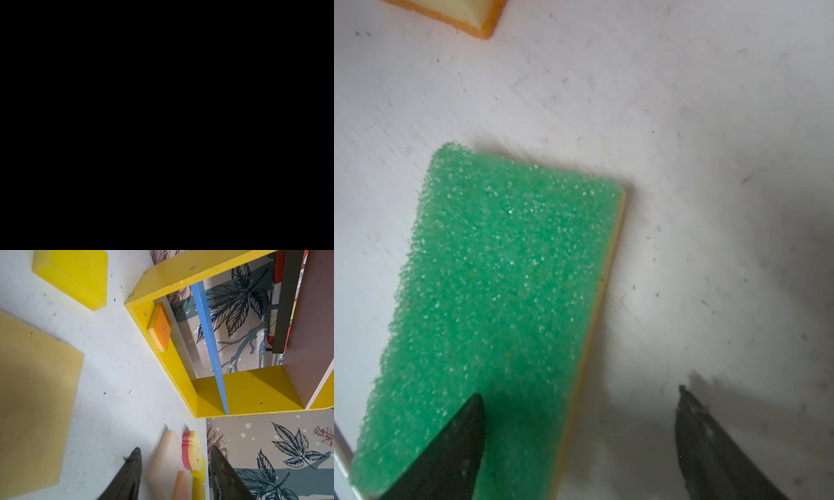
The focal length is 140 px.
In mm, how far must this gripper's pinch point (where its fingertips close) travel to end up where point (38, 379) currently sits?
123

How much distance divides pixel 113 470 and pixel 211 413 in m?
0.48

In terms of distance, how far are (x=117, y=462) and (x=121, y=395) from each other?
0.09m

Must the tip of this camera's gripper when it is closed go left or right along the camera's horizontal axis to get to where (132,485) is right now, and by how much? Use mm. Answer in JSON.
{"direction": "left", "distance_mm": 23}

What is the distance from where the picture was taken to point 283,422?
72.4 centimetres

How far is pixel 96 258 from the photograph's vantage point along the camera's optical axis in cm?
19.5

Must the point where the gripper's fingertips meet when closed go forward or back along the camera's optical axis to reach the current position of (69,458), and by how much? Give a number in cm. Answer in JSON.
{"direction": "forward", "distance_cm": 5.9}

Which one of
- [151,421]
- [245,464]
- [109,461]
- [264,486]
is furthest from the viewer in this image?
[245,464]

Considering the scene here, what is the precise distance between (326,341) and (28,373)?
1.739 feet

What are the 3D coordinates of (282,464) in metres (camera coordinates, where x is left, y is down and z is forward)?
(-0.544, 0.396, 0.640)

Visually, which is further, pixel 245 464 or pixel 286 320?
pixel 245 464

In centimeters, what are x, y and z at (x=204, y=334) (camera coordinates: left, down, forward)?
(-8.4, -8.3, 30.3)

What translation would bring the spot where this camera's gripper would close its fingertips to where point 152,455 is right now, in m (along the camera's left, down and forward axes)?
(0.033, 0.103, 0.196)

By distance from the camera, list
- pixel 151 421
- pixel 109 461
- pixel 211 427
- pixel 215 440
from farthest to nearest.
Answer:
pixel 211 427 > pixel 215 440 > pixel 151 421 > pixel 109 461

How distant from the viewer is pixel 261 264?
1.517 ft

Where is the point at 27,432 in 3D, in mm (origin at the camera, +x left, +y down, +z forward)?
(103, 40, 112)

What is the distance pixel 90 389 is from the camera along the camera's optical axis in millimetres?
188

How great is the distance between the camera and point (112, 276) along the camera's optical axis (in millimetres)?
261

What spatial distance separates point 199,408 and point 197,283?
19.74 inches

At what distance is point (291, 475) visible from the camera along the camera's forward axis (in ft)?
1.98

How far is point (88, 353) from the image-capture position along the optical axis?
0.19m

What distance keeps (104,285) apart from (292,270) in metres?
0.44

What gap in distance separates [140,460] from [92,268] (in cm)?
21.8

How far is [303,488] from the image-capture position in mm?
568

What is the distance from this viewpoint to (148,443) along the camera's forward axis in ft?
0.93

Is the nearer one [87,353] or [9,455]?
[9,455]

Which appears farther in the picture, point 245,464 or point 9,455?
point 245,464
